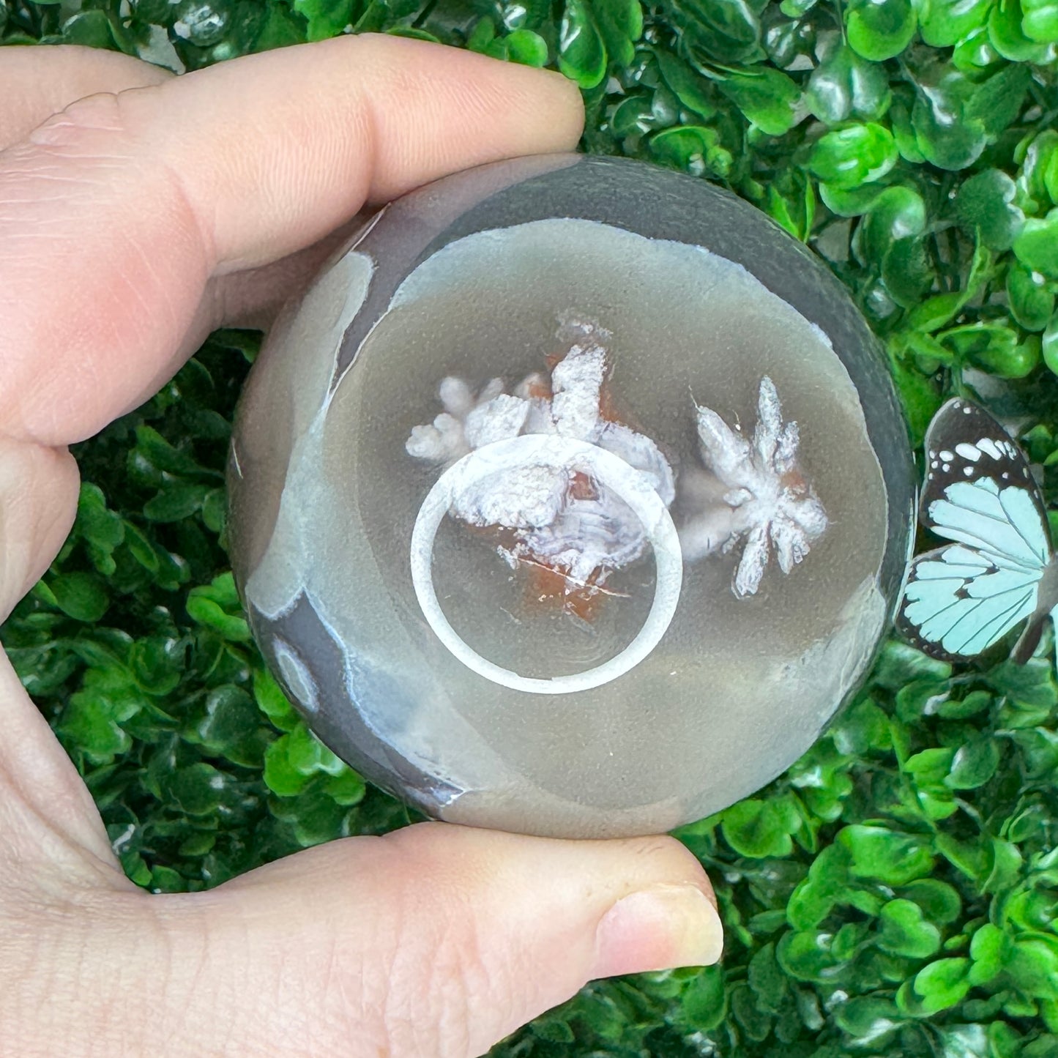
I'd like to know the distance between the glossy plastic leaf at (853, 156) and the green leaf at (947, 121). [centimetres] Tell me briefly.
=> Straight-line distance, the glossy plastic leaf at (853, 156) to the green leaf at (947, 121): 1.3 cm.
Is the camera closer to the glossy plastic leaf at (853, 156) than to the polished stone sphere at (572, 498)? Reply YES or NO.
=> NO
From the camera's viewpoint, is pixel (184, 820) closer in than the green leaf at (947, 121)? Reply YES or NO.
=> NO
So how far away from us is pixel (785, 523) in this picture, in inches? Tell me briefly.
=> Pixel (785, 523) sits 8.1 in from the camera.
